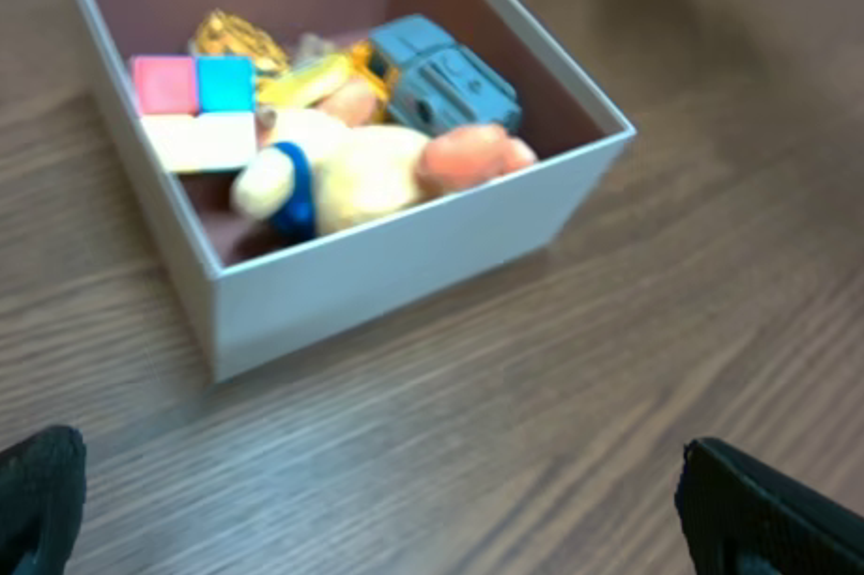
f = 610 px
the toy truck @ (444, 91) forward separation from the fingertips along the gripper's axis: 9 inches.
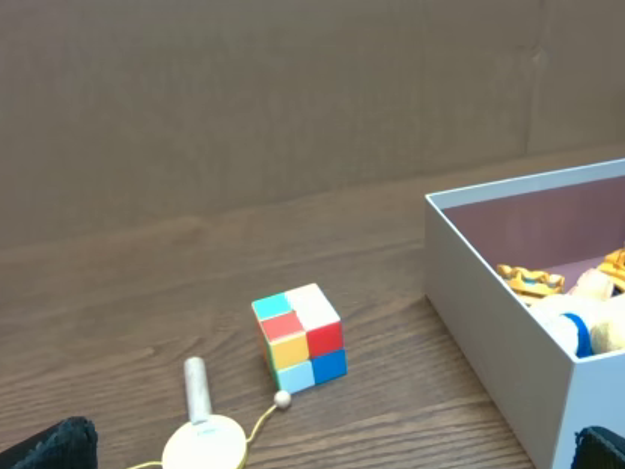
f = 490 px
the colour cube @ (300, 326) forward separation from the fingertips along the gripper's axis: 8 inches.
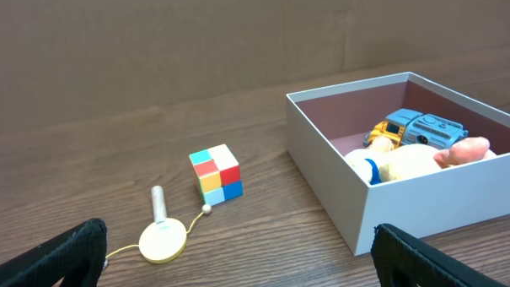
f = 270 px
the colour cube @ (215, 164) forward separation from the fingertips along the gripper's axis: 8 inches.
